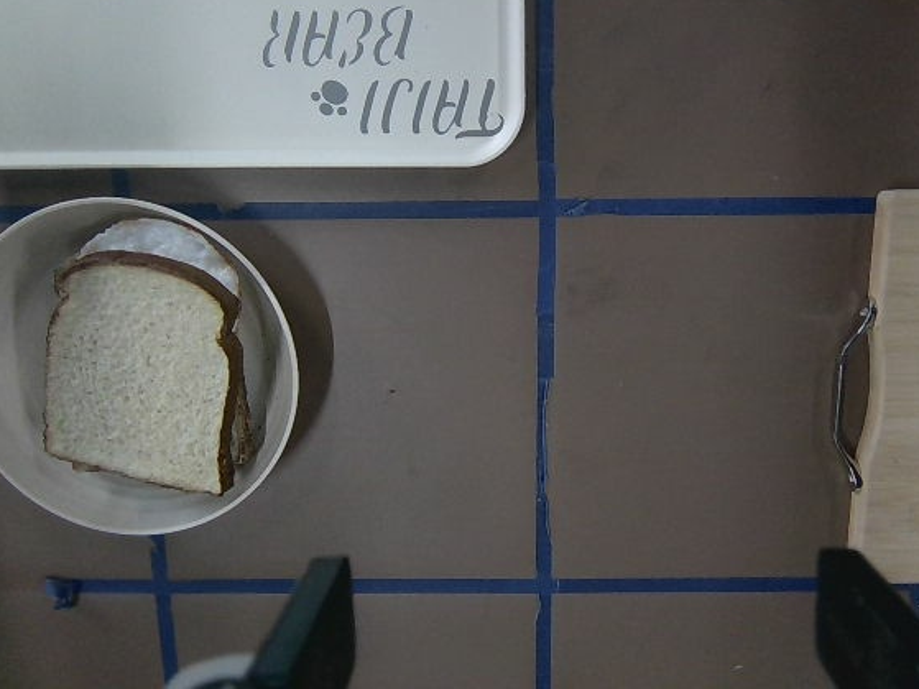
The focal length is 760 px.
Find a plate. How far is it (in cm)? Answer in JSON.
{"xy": [32, 249], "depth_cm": 43.2}
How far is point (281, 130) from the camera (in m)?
0.430
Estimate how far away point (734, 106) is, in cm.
42.8
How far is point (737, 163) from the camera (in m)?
0.434
